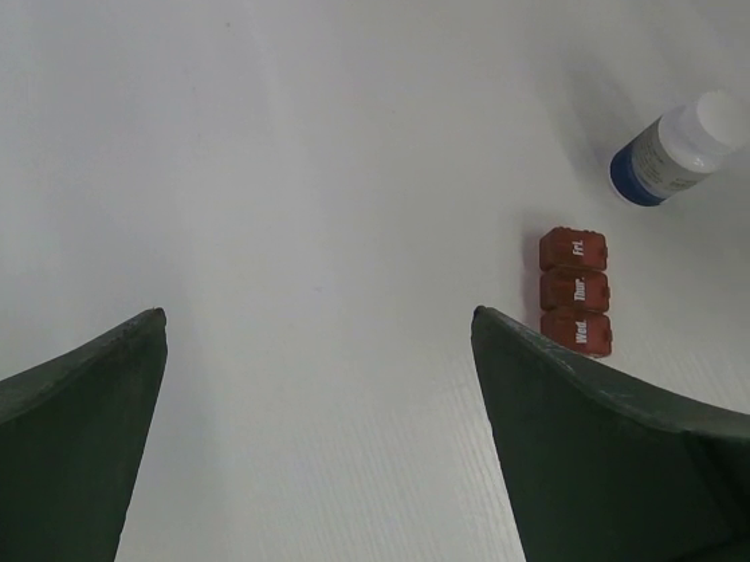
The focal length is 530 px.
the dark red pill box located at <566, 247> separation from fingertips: 26.3 centimetres.
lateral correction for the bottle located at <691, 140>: Right.
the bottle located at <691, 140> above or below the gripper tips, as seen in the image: Above.
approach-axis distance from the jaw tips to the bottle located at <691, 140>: 18.1 centimetres.
